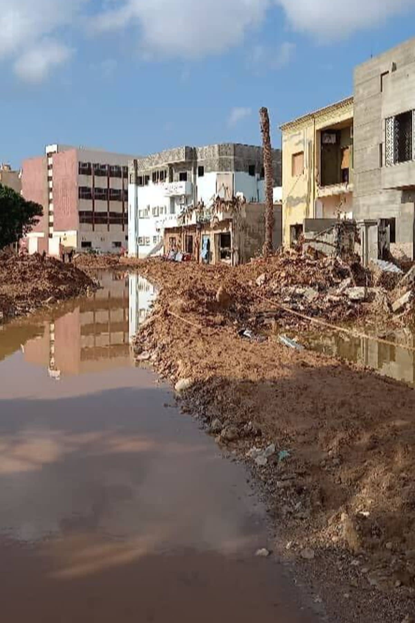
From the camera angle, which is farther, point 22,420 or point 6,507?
point 22,420

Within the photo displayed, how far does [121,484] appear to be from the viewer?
633cm

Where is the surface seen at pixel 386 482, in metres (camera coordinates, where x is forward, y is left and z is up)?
(5.55, -1.56, -1.48)

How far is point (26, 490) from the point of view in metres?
6.18

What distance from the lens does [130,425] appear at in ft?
27.7

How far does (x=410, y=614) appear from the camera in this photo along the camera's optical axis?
385cm

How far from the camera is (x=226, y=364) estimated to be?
10.8m

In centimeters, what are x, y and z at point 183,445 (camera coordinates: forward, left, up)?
(750, 29, -157)

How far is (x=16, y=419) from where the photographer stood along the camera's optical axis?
8859 mm

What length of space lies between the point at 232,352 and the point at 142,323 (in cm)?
686

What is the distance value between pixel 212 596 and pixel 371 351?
10462 millimetres

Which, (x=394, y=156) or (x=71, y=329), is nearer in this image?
(x=71, y=329)

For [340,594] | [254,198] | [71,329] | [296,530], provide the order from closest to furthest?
[340,594] → [296,530] → [71,329] → [254,198]

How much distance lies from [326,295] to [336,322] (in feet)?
7.66

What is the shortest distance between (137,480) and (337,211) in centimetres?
3059

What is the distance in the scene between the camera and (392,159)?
23609 mm

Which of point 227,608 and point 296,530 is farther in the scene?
point 296,530

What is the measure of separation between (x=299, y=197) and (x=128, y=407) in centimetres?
3050

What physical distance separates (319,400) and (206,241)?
3977 centimetres

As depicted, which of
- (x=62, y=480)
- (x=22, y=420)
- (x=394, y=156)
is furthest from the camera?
(x=394, y=156)

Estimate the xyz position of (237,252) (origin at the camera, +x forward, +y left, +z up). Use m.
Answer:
(43.09, -2.04, 4.00)

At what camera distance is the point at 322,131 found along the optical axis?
1396 inches

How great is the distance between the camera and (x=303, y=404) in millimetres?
8141
